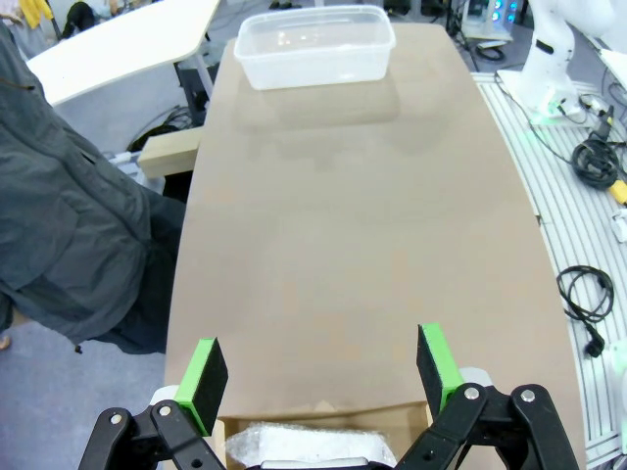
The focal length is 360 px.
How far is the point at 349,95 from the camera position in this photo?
27.27 inches

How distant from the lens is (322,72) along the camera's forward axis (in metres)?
0.681

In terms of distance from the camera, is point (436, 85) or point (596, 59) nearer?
point (436, 85)

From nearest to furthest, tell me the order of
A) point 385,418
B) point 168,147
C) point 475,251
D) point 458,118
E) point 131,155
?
point 385,418, point 475,251, point 458,118, point 168,147, point 131,155

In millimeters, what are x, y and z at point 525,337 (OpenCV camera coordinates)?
(297, 137, 434)

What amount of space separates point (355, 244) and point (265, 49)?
1.880ft

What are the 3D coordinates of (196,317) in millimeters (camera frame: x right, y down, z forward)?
(-176, 112, 494)

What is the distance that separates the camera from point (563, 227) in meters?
0.653

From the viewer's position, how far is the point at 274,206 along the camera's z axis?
57.6 centimetres

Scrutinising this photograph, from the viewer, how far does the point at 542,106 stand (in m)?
0.783

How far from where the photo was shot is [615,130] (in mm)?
758

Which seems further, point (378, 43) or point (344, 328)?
point (378, 43)

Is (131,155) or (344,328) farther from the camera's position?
(131,155)

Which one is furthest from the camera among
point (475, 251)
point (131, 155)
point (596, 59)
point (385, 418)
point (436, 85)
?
point (596, 59)

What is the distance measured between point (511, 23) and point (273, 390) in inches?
128.10

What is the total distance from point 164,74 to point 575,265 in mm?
2790

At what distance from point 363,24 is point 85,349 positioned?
172.6 cm

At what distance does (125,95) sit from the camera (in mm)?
2306

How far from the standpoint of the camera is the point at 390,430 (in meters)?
0.402

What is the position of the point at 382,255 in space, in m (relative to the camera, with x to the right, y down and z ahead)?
(0.097, 0.021, 0.518)

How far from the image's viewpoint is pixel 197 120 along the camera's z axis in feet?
6.002

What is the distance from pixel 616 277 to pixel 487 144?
42.9cm

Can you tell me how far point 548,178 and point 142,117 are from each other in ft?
7.714
